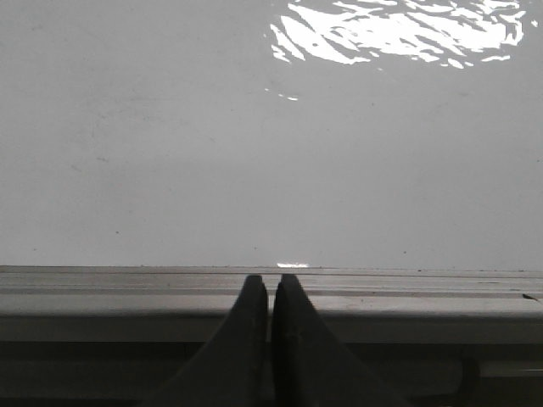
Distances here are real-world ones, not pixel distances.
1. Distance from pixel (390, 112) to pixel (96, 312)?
It comes to 5.6 in.
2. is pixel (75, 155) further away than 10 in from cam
Nope
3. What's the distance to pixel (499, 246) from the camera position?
It's 7.0 in away.
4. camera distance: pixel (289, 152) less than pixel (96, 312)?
Nope
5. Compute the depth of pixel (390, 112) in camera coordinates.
Pixel (390, 112) sits about 7.2 in away.
